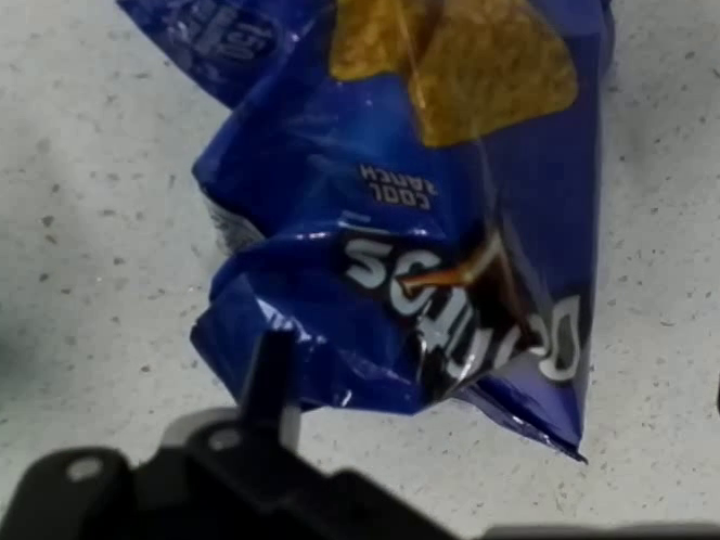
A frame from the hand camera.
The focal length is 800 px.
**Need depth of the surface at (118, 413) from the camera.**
The surface at (118, 413) sits 226 millimetres from the camera.

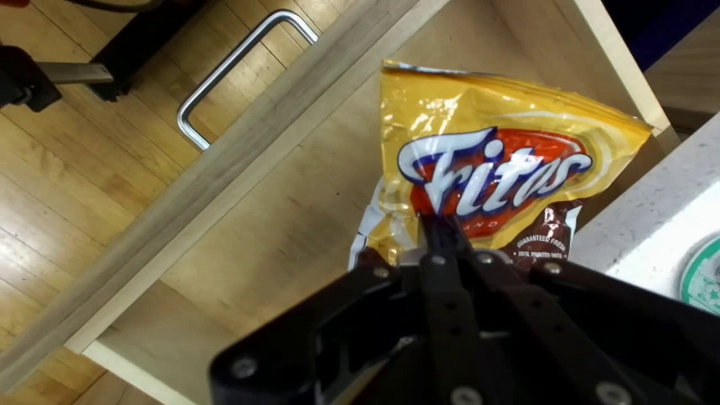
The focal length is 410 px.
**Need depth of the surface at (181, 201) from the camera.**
The surface at (181, 201) sits 209 millimetres from the camera.

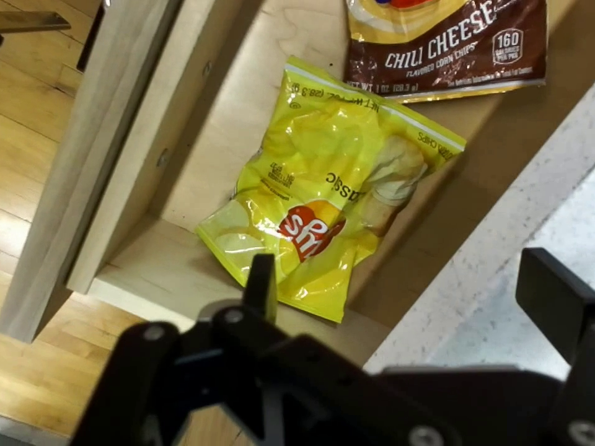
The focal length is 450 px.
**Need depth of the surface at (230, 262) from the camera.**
The surface at (230, 262) sits 297 millimetres from the camera.

